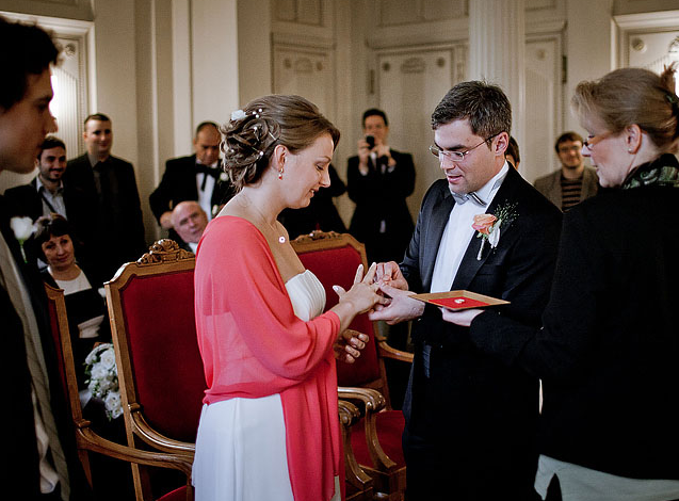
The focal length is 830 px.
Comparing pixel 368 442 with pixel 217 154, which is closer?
pixel 368 442

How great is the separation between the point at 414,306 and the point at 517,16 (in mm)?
3359

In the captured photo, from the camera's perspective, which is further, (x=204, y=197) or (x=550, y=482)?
(x=204, y=197)

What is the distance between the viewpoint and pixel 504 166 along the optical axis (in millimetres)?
2333

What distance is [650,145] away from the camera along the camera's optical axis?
1.60 meters

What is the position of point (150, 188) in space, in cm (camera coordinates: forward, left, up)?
(663, 149, 49)

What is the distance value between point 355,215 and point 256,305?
14.7 feet

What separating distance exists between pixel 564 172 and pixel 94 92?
3561 mm

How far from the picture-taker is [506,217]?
225 centimetres

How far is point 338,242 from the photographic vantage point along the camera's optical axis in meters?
3.36

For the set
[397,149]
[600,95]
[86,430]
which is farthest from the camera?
[397,149]

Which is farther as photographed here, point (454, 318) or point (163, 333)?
point (163, 333)

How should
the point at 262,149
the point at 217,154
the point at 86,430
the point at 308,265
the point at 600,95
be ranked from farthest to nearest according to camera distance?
the point at 217,154 → the point at 308,265 → the point at 86,430 → the point at 262,149 → the point at 600,95

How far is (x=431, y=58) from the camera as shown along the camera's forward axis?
7.58 metres

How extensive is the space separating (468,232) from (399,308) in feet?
1.07

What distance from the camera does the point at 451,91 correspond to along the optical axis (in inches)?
91.0

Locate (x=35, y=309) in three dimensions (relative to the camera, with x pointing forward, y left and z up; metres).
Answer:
(1.47, 0.53, -0.10)

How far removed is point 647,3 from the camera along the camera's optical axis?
637 centimetres

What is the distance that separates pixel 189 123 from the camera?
21.6 feet

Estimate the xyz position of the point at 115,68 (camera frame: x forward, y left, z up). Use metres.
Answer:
(6.43, 1.71, 1.39)

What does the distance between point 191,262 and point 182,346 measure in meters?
0.29

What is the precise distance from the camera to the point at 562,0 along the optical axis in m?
6.77

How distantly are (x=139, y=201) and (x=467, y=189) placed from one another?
4007 mm
